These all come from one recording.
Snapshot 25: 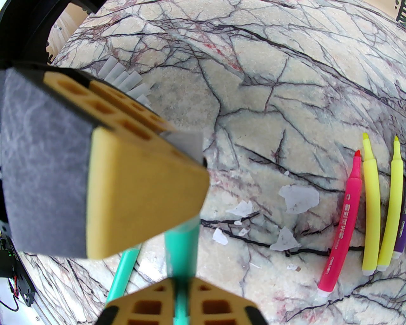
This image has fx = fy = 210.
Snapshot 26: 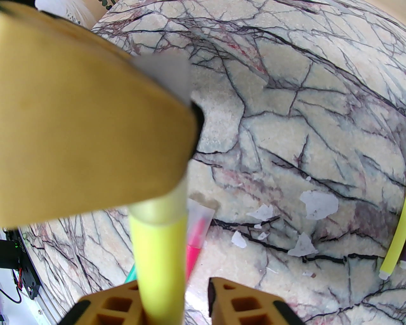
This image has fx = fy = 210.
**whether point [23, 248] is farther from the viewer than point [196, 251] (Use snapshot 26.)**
yes

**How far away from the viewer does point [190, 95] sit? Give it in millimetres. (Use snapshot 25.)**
219 millimeters

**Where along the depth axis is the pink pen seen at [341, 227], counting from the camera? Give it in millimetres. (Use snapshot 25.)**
123 millimeters

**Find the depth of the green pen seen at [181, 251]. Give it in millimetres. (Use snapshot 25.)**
80 millimeters

